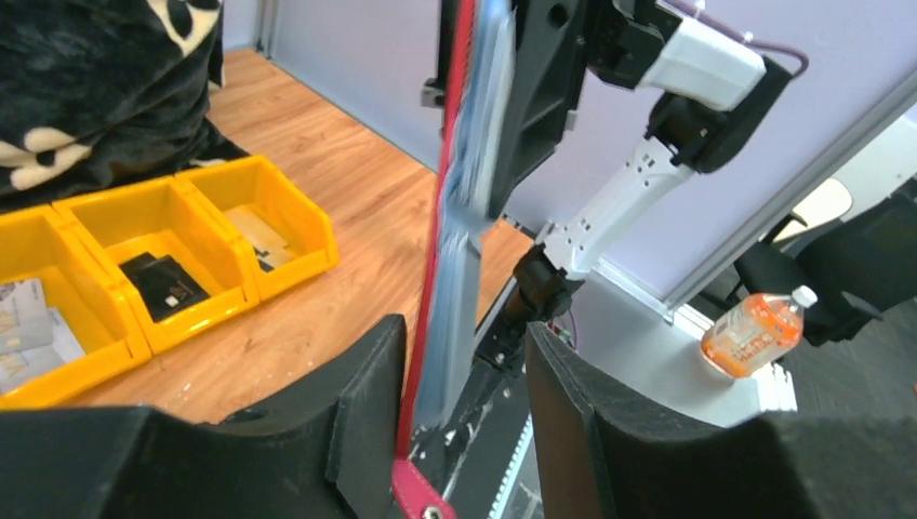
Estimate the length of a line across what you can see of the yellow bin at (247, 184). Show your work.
True span ≈ 18.4 cm
Opposite edges: (227, 162), (309, 278)
Span in pixels = √((309 − 227)² + (278 − 162)²) = 142 px
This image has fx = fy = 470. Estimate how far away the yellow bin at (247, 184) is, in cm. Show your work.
Depth = focal length × true span / span in pixels = 470 × 18.4 / 142 = 60.9 cm
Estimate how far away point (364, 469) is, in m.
0.091
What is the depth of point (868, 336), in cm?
308.5
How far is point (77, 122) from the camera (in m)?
0.470
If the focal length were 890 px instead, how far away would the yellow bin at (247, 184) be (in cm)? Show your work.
Depth = focal length × true span / span in pixels = 890 × 18.4 / 142 = 115.3 cm
